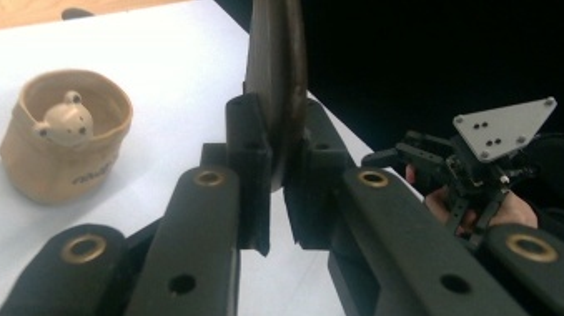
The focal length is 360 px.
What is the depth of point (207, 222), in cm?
6.7
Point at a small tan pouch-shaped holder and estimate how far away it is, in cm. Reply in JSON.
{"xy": [55, 172], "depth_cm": 25.2}
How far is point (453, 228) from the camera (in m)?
0.329
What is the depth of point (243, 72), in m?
0.541
